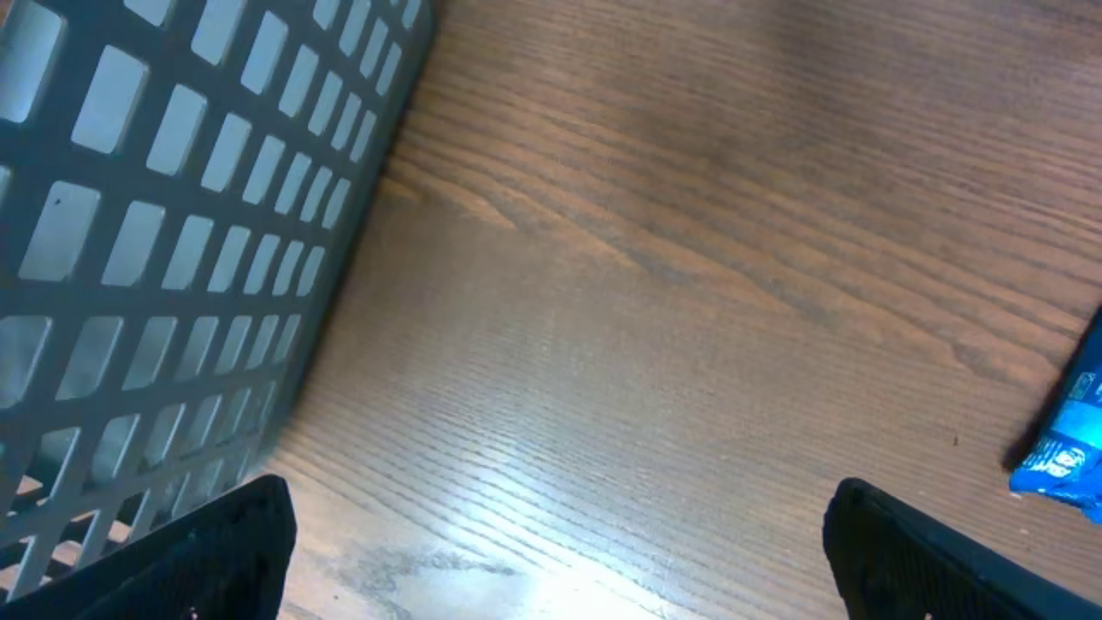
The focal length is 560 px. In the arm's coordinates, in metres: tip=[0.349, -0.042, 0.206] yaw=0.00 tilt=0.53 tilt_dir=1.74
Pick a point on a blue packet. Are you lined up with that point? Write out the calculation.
Blue packet: at (1058, 472)
Spot straight below the gripper: (592, 397)
Error right in the picture ≈ 0.224 m
Error up in the picture ≈ -0.031 m
Picture right, in the arm's axes = (cos(yaw), sin(yaw)) = (cos(0.00), sin(0.00)) = (1.000, 0.000)
Picture up, in the arm's axes = (-sin(yaw), cos(yaw)) = (0.000, 1.000)
Move = error right × picture right + error up × picture up = 0.224 × (1.000, 0.000) + (-0.031) × (0.000, 1.000) = (0.224, -0.031) m
New position = tip + move = (0.349, -0.042) + (0.224, -0.031) = (0.573, -0.073) m
Length of the move = √(0.224² + (-0.031)²) = 0.226 m
Lined up (within 0.02 m)? 0.226 ≥ 0.02, so no
